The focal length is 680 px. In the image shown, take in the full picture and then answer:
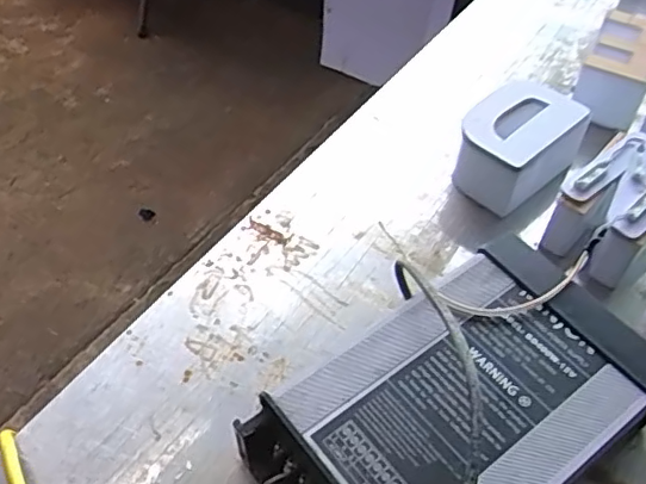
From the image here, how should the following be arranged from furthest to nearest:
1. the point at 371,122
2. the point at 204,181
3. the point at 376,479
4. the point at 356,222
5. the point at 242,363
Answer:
the point at 204,181 → the point at 371,122 → the point at 356,222 → the point at 242,363 → the point at 376,479

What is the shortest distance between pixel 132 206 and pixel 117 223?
0.05 meters

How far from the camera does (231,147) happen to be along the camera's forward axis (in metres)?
1.61

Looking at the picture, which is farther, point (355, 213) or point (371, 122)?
point (371, 122)

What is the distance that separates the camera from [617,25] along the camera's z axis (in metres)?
0.51

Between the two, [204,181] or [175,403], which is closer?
[175,403]

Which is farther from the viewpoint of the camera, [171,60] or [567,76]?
[171,60]

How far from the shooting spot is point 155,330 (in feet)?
1.23

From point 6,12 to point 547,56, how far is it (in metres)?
2.01

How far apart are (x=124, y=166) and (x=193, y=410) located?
4.420 ft

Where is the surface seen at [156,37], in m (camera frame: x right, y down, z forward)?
(-0.490, -0.603, 2.006)

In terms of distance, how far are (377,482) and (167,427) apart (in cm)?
11.7

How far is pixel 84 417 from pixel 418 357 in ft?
0.56

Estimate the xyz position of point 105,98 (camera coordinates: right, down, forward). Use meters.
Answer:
(-0.563, -0.372, 1.762)

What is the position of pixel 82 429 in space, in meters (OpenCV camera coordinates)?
(-0.119, 0.093, 0.336)

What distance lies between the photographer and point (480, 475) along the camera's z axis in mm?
282

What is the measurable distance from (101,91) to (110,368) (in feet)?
5.06

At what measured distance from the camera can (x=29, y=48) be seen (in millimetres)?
1949

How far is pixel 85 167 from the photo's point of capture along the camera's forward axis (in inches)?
63.08

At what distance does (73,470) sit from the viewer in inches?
12.71

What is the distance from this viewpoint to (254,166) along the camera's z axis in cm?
158.1

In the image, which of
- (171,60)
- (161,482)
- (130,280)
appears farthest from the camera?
(171,60)

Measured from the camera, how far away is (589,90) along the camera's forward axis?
48.3 centimetres
